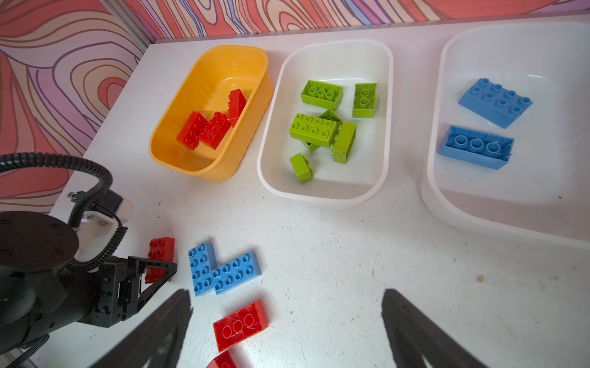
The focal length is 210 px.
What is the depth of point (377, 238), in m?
0.269
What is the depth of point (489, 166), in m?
0.253
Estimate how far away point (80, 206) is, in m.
0.218
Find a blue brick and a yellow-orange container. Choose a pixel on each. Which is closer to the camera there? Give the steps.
Blue brick: at (496, 102), depth ~ 26.1 cm
Yellow-orange container: at (230, 68), depth ~ 43.2 cm
Compare the depths: 26.1 < 43.2
Answer: blue brick
